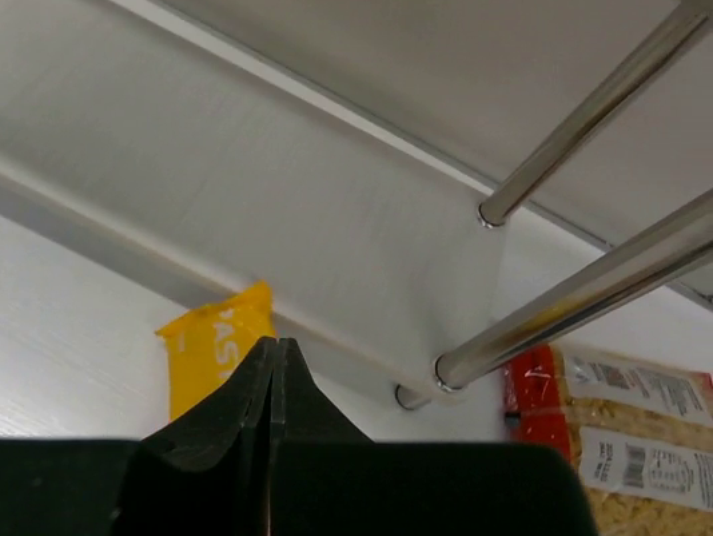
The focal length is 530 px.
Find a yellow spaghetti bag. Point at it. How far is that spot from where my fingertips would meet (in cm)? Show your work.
Where the fingertips would meet: pixel (277, 351), depth ≈ 14.9 cm
Yellow spaghetti bag: pixel (210, 340), depth ≈ 34.6 cm
Forward = object depth - fingertip depth = 34.6 - 14.9 = 19.7 cm
Right of the fingertips ≈ -5.2 cm
Down from the fingertips ≈ 1.8 cm
Straight-line distance = √(forward² + right² + down²) = √(19.7² + (-5.2)² + 1.8²) = 20.5 cm
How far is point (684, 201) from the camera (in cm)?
52.2
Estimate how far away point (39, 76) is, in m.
0.40
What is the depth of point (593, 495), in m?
0.40
